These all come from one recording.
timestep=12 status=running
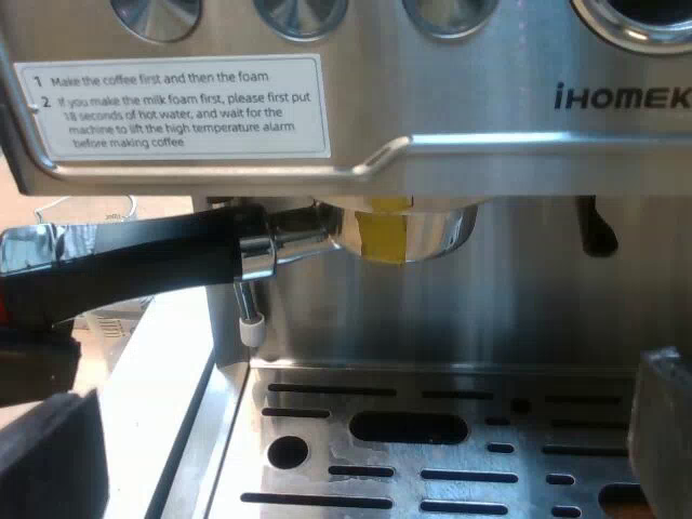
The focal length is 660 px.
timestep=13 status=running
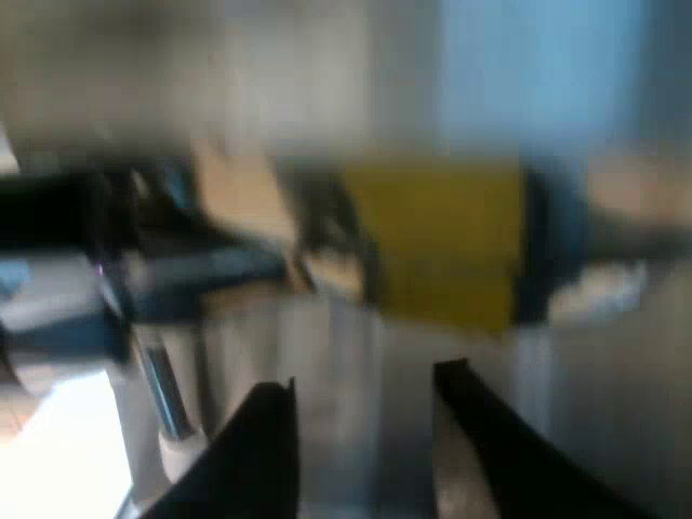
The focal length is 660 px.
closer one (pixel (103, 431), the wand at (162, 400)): The wand at (162, 400)
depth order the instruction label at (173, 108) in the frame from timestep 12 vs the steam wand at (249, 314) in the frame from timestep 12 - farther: The steam wand
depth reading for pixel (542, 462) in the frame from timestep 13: 76 mm
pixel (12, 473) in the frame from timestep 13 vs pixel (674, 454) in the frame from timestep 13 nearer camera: Pixel (674, 454) in the frame from timestep 13
